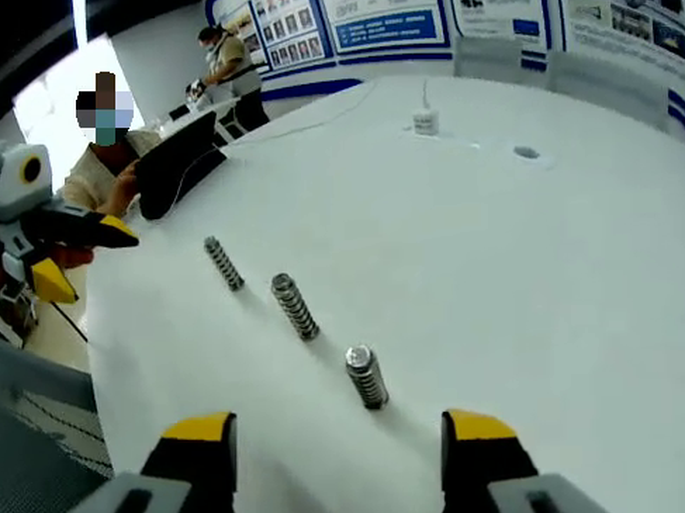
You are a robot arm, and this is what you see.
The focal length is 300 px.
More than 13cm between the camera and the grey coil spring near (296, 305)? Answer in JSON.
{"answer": true}
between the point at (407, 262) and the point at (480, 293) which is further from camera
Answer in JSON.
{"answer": "point at (407, 262)"}
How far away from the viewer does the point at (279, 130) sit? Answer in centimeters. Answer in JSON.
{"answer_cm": 68.4}
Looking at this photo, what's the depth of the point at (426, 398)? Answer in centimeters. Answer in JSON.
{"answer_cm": 15.8}
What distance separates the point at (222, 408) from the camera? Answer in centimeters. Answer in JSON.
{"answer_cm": 18.1}
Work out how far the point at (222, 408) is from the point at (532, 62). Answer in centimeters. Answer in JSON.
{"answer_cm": 221.4}
